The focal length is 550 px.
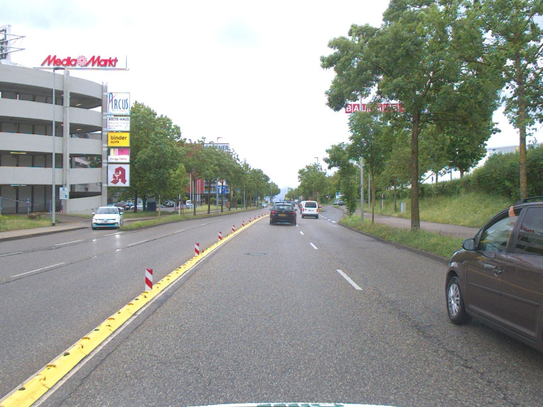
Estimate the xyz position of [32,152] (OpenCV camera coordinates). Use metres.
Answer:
(-22.56, -4.60, 51.79)

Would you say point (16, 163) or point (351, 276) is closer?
point (351, 276)

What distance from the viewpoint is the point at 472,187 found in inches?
1782

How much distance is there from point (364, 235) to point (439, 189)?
2915cm

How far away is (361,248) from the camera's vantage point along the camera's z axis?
19.3m

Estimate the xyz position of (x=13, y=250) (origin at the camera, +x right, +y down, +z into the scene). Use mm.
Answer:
(-9383, 1638, 19940)

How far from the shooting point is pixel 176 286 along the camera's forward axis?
994 centimetres

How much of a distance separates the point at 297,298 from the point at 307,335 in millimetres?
2483

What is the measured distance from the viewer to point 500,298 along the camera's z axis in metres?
5.93

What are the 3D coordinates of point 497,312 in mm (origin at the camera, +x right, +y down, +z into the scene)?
(2525, 1161, 6142)

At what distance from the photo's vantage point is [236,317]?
7.35 m

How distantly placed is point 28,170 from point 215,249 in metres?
38.2

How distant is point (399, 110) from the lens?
83.8 feet

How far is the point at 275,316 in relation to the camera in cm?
742

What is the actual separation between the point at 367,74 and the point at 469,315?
1556 cm

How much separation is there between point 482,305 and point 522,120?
34.5 ft

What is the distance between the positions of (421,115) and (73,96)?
44187mm

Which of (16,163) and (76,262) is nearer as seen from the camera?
(76,262)

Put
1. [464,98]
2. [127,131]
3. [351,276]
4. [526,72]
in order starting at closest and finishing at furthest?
[351,276], [526,72], [464,98], [127,131]

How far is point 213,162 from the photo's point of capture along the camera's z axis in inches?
2408

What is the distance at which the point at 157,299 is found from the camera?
340 inches

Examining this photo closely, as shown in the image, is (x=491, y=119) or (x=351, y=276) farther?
(x=491, y=119)

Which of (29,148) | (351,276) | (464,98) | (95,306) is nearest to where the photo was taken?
(95,306)
